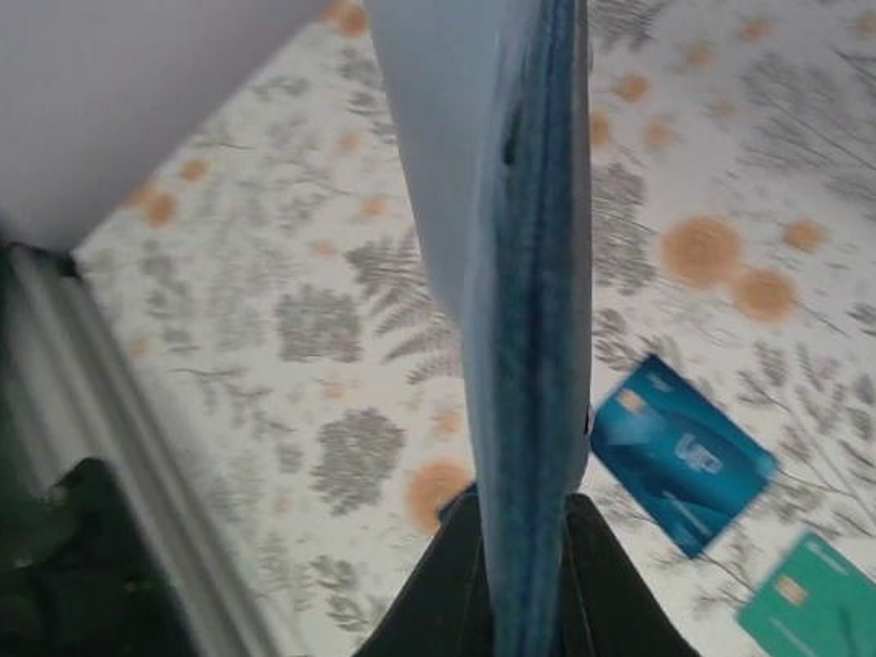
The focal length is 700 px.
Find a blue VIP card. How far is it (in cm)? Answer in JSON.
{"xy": [672, 450], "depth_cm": 35.3}
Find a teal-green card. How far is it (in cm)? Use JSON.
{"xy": [821, 618], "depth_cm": 31.1}
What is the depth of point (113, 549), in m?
0.422
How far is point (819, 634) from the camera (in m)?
0.309
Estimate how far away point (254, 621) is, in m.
0.396
